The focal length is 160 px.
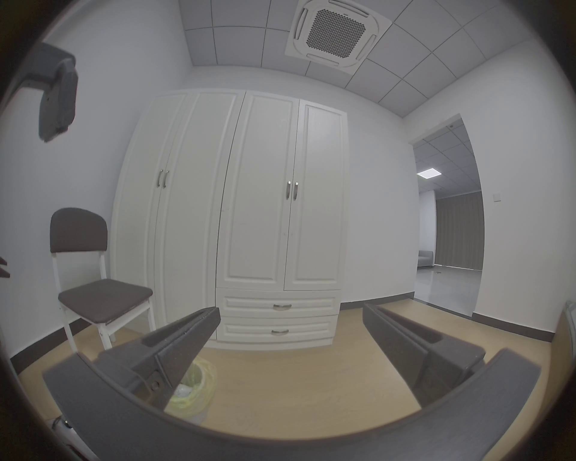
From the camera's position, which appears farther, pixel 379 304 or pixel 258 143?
pixel 379 304

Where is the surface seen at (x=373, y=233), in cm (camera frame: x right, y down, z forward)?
(101.3, 3.6, 170.5)

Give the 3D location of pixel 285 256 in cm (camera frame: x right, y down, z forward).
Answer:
(-1.5, 15.0, 90.8)

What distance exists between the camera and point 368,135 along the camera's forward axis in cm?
174.4

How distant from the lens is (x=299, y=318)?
2.999 ft

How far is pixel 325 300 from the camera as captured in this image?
95.3 centimetres

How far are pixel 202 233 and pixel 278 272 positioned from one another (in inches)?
19.40

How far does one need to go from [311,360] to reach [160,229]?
3.998 feet

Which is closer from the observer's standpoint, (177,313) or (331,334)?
(177,313)

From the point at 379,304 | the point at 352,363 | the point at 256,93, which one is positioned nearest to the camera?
the point at 352,363

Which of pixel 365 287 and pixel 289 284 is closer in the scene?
pixel 289 284

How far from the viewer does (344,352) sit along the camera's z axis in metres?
0.869

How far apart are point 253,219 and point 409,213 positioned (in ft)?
7.104

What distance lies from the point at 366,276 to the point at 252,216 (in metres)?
1.516

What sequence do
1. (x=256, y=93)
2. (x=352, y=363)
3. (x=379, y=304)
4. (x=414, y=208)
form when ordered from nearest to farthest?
(x=352, y=363) → (x=256, y=93) → (x=379, y=304) → (x=414, y=208)

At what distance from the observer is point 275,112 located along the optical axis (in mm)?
915

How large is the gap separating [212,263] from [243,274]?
0.619ft

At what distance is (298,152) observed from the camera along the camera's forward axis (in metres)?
0.941

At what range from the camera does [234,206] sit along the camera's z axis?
0.852 m

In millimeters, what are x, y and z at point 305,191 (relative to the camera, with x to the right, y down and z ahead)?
(110, -244, 943)

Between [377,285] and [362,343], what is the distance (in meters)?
0.939

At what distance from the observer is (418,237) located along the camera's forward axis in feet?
6.210

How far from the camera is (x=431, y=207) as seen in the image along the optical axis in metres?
3.933
